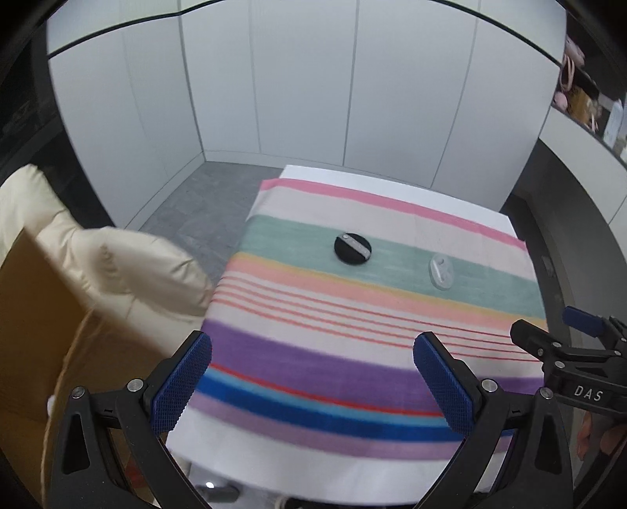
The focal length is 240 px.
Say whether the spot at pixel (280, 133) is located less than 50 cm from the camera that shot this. no
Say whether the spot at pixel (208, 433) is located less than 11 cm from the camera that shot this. no
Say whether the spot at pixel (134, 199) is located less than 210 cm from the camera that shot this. yes
